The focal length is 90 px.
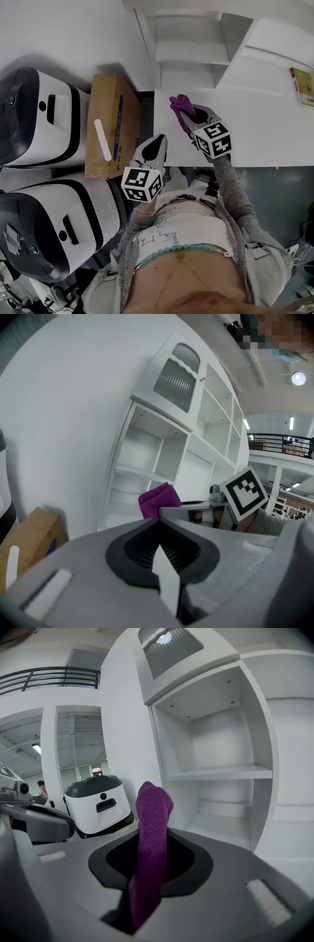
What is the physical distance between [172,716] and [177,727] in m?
0.05

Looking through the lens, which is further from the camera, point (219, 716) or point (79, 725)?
point (79, 725)

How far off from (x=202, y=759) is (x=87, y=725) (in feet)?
9.11

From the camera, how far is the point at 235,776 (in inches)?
6.32

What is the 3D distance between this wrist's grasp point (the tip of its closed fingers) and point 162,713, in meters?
0.33

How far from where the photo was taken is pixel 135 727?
0.68 m

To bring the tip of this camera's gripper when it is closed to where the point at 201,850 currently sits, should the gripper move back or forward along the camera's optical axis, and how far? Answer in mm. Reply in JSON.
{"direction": "back", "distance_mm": 51}

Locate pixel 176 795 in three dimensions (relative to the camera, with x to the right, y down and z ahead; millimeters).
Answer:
(69, 37, 318)

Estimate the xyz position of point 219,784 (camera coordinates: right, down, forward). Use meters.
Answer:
(0.293, 0.000, 0.388)

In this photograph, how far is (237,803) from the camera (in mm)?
344

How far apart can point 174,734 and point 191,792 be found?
0.26 metres

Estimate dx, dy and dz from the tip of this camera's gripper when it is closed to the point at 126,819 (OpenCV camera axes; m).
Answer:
(-0.267, 0.264, 0.697)

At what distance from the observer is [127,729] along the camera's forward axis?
757mm

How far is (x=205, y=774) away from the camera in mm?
206

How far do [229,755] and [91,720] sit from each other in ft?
8.82

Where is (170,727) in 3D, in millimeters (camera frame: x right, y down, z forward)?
(47, -201, 293)

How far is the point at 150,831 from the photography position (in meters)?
0.08

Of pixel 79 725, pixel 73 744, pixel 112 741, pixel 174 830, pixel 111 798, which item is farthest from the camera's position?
pixel 73 744

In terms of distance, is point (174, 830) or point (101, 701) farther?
point (101, 701)

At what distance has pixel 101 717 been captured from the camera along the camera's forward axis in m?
1.69

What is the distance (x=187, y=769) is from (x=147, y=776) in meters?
0.41

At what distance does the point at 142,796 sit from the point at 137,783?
0.80m

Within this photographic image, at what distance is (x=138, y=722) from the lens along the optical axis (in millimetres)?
638

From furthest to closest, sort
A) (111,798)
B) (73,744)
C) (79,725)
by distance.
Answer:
(73,744)
(79,725)
(111,798)

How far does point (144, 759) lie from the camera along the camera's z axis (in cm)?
69.9

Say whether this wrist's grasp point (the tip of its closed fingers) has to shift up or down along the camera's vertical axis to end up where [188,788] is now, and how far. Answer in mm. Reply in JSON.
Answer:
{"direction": "up", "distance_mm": 33}

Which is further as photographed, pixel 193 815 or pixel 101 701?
pixel 101 701
